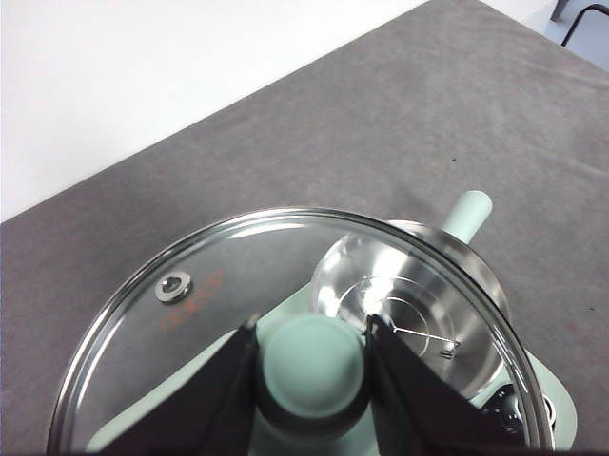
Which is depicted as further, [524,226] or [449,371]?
[524,226]

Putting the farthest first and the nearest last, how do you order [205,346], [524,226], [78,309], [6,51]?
[524,226]
[78,309]
[6,51]
[205,346]

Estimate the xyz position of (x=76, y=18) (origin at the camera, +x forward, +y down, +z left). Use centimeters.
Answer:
(43.1, -20.9, 23.4)

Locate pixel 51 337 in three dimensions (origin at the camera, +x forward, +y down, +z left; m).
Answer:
(0.455, 0.115, 0.272)

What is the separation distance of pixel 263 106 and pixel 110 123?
215mm

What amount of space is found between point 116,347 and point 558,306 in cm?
49.1

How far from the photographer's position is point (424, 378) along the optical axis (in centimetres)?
8.6

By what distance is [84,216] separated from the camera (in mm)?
539

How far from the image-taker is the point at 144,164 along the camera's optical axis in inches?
22.95

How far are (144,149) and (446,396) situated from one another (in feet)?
1.952

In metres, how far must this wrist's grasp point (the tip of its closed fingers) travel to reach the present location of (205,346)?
0.077

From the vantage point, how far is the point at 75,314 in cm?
47.0

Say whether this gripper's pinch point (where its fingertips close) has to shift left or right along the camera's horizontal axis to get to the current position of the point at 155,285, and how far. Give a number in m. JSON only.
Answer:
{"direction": "left", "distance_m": 0.061}

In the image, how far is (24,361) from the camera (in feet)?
1.445

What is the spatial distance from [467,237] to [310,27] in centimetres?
43.4

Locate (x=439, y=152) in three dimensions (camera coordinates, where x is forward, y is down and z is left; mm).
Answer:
(615, -108, -181)

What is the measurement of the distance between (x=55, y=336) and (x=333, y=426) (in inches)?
18.00

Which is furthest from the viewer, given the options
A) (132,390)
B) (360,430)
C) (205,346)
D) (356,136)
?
(356,136)

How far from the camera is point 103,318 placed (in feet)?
0.506

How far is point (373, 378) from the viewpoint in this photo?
0.106m

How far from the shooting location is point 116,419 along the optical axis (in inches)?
5.76

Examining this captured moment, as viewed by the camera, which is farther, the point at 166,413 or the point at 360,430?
the point at 360,430

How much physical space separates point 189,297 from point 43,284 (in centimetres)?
40.2

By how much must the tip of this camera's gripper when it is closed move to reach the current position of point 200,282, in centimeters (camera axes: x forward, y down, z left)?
(5.5, -0.7, 4.7)

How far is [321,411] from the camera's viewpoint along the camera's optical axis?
0.313 feet

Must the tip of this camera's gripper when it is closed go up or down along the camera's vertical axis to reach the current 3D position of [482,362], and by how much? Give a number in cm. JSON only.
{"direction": "down", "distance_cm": 2.0}

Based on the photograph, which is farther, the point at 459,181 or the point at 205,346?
the point at 459,181
